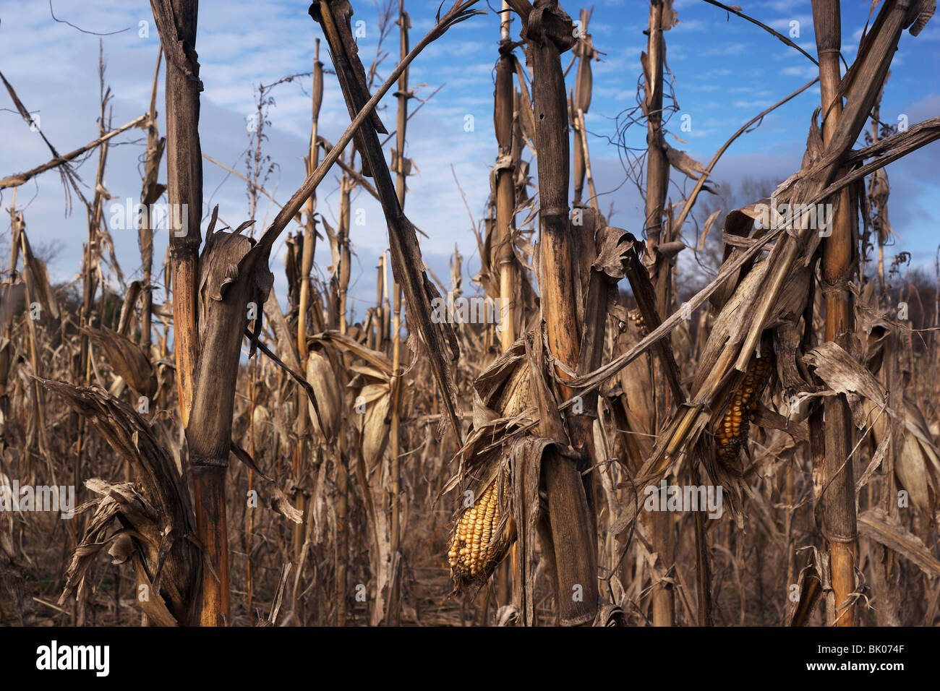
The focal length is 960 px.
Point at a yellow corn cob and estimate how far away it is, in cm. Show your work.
Pixel: (742, 411)
Opposite edges: (720, 462), (763, 357)
Apparent size = √((763 - 720)² + (462 - 357)²) = 113 px
Physical size ≈ 9.5 cm
Distance = focal length × physical size / apparent size = 960 × 9.5 / 113 = 80.7 cm
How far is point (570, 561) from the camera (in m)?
0.689
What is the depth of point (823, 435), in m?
0.836
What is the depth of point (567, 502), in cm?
69.2
